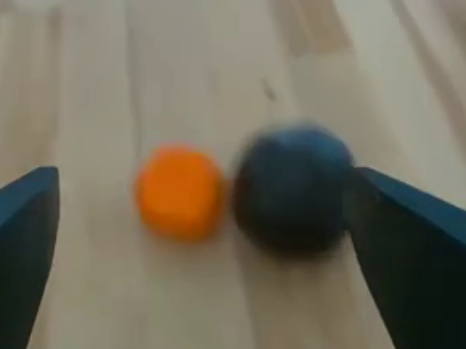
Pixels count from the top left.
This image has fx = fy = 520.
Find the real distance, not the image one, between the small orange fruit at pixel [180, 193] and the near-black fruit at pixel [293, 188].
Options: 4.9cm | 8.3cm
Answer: 4.9cm
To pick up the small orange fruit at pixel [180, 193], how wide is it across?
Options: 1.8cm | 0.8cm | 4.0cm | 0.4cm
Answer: 4.0cm
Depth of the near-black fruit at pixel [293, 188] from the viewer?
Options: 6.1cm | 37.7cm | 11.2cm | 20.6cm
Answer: 20.6cm
